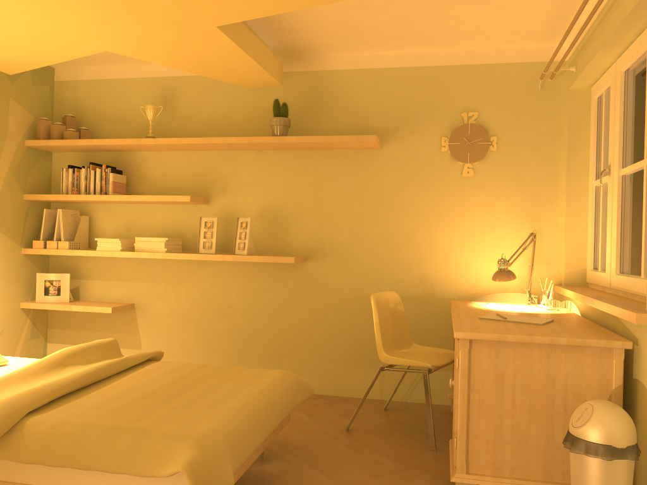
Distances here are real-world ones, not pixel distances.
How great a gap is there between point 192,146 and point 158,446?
2.58 meters

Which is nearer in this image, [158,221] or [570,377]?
[570,377]

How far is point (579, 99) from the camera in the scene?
11.7ft

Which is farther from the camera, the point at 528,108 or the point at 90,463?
the point at 528,108

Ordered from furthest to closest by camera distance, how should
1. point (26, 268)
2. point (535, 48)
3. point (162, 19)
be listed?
point (26, 268) → point (535, 48) → point (162, 19)

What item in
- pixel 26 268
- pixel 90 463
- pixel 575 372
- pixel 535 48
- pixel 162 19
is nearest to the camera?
pixel 90 463

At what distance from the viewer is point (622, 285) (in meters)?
2.81

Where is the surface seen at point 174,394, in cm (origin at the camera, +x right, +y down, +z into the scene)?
(-62, 63, 233)

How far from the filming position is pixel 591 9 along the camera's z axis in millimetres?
3074

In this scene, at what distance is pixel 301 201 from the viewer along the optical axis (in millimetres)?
4002

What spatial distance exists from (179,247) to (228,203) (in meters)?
0.48

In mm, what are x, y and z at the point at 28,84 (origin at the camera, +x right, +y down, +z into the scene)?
(-2192, -1174, 4157)

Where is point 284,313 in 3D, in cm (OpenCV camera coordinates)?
(-28, 51, 402)

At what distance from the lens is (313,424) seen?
3.31m

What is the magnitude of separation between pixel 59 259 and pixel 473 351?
3.42 m

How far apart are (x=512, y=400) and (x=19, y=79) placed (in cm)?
393

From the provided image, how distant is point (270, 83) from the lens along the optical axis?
3.81m

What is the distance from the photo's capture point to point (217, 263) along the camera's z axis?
4.13 meters

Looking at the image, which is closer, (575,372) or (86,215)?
(575,372)

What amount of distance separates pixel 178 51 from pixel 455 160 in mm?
1892

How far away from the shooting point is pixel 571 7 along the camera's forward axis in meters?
3.07

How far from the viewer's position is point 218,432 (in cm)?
190

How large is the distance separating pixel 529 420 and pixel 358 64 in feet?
8.64
